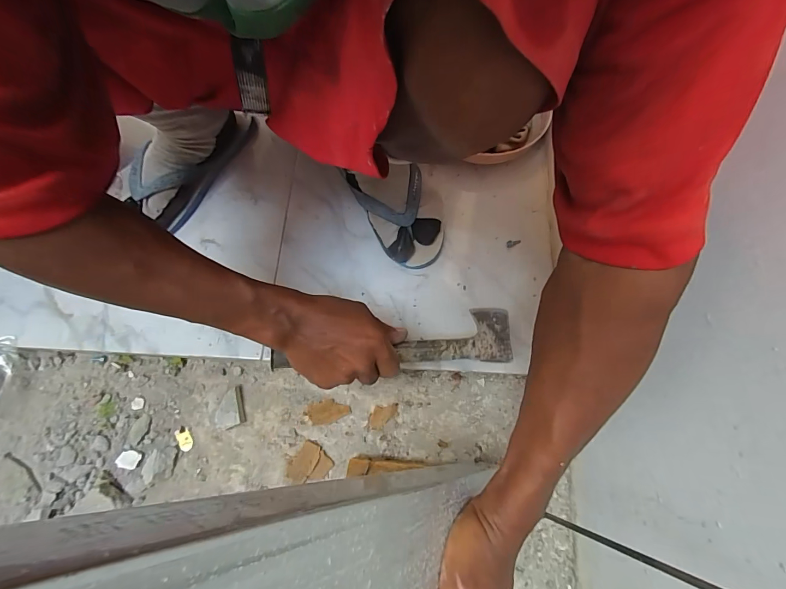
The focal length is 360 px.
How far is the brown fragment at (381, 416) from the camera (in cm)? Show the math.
Edge pixels: (369, 428), (397, 403)
Actual span ≈ 4.6 cm
Apparent span = sqrt((397 - 369)^2 + (428 - 403)^2) = 38 px
Depth = focal length * actual span / apparent span = 360 * 4.6 / 38 = 43.6 cm
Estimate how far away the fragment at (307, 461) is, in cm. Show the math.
Edge pixels: (322, 446), (289, 482)
Actual span ≈ 5.8 cm
Apparent span = sqrt((322 - 289)^2 + (482 - 446)^2) = 49 px
Depth = focal length * actual span / apparent span = 360 * 5.8 / 49 = 42.6 cm
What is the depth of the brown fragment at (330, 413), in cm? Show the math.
Edge pixels: (307, 418), (348, 405)
Actual span ≈ 5.4 cm
Apparent span = sqrt((348 - 307)^2 + (418 - 405)^2) = 43 px
Depth = focal length * actual span / apparent span = 360 * 5.4 / 43 = 45.2 cm
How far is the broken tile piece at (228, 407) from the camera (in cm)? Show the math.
Edge pixels: (230, 388), (230, 429)
Actual span ≈ 5.1 cm
Apparent span = 429 - 388 = 41 px
Depth = focal length * actual span / apparent span = 360 * 5.1 / 41 = 44.8 cm
